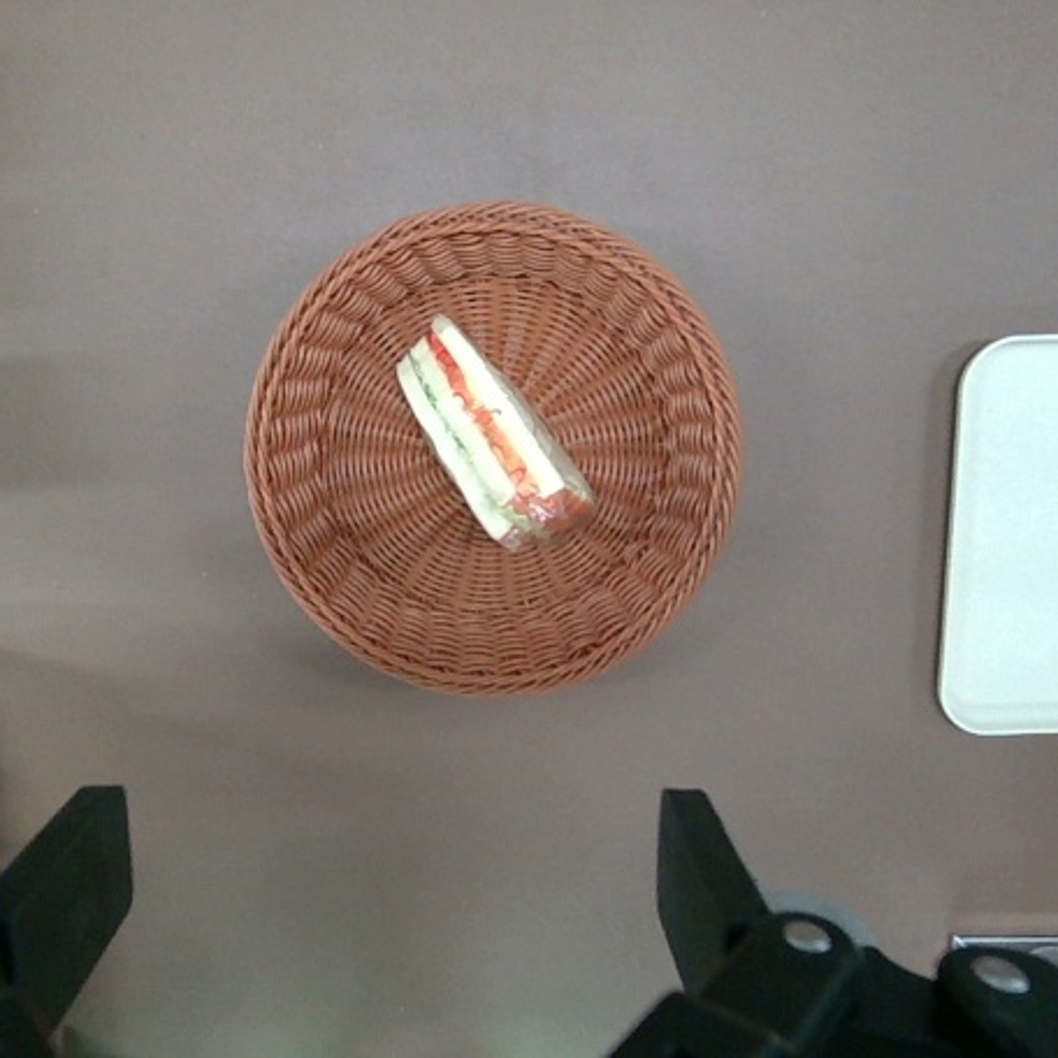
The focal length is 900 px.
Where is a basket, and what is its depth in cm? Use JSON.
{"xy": [332, 548], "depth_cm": 57.8}
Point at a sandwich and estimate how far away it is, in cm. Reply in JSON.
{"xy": [490, 435], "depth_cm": 48.1}
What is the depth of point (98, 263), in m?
0.571
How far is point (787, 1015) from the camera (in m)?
0.089
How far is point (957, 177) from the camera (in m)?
0.548
